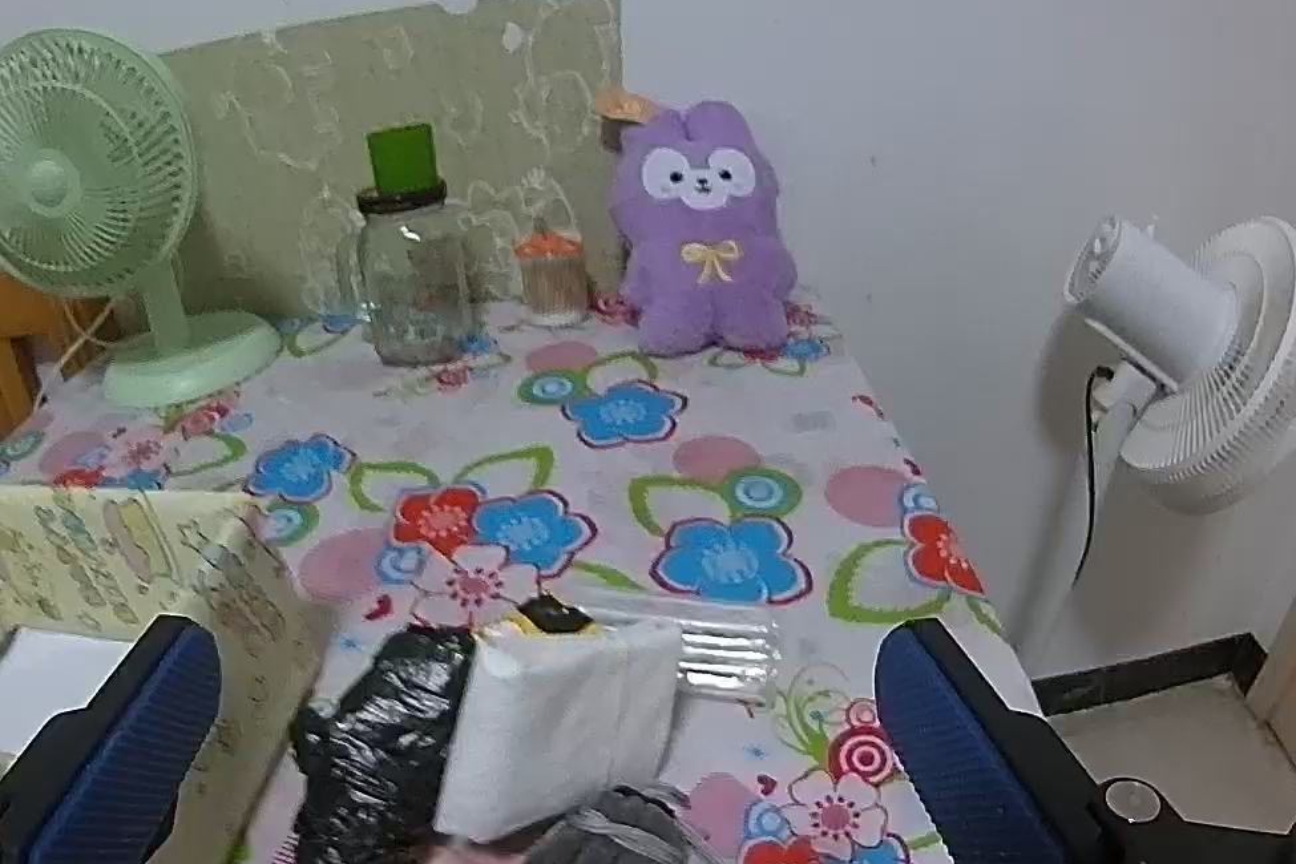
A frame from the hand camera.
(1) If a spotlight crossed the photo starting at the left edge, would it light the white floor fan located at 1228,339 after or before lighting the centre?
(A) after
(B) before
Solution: A
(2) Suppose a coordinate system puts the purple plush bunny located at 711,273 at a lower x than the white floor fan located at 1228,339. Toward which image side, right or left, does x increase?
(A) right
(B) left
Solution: A
